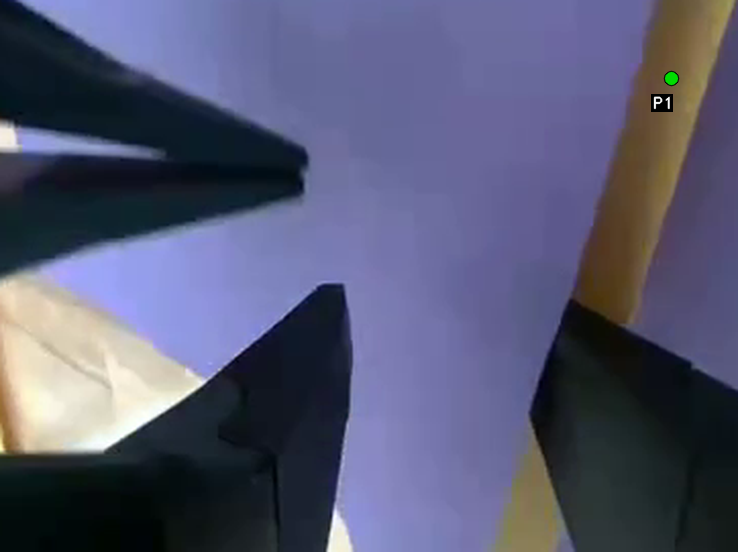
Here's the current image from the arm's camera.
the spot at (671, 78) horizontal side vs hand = right
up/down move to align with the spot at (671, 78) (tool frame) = up by 4 centimetres
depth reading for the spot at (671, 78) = 10 centimetres
